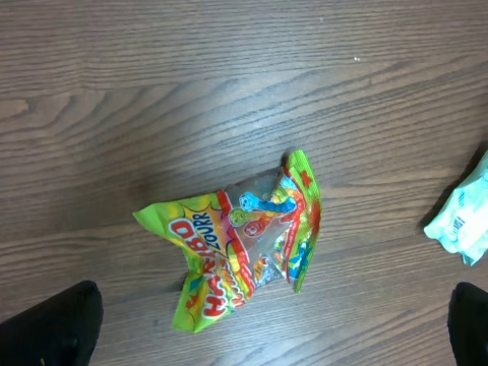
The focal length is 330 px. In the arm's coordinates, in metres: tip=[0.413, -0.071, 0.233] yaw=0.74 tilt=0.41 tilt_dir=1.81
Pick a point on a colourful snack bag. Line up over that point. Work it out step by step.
Colourful snack bag: at (243, 229)
Where the gripper would land: (224, 199)
Gap right in the picture ≈ 0.015 m
Gap up in the picture ≈ -0.025 m
Picture right, in the arm's axes = (cos(yaw), sin(yaw)) = (cos(0.74), sin(0.74)) = (0.738, 0.674)
Picture up, in the arm's axes = (-sin(yaw), cos(yaw)) = (-0.674, 0.738)
Move = gap right × picture right + gap up × picture up = 0.015 × (0.738, 0.674) + (-0.025) × (-0.674, 0.738) = (0.028, -0.008) m
Target = tip + move = (0.413, -0.071) + (0.028, -0.008) = (0.441, -0.079) m
Length of the move = √(0.028² + (-0.008)²) = 0.029 m
Lined up to begin with (within 0.02 m)? 0.029 ≥ 0.02, so no
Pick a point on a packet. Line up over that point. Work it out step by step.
Packet: at (485, 202)
Where the gripper would land: (224, 199)
Gap right in the picture ≈ 0.280 m
Gap up in the picture ≈ -0.011 m
Picture right, in the arm's axes = (cos(yaw), sin(yaw)) = (cos(0.74), sin(0.74)) = (0.738, 0.674)
Picture up, in the arm's axes = (-sin(yaw), cos(yaw)) = (-0.674, 0.738)
Move = gap right × picture right + gap up × picture up = 0.280 × (0.738, 0.674) + (-0.011) × (-0.674, 0.738) = (0.214, 0.181) m
Target = tip + move = (0.413, -0.071) + (0.214, 0.181) = (0.627, 0.110) m
Length of the move = √(0.214² + 0.181²) = 0.280 m
Lined up to begin with (within 0.02 m)? 0.280 ≥ 0.02, so no
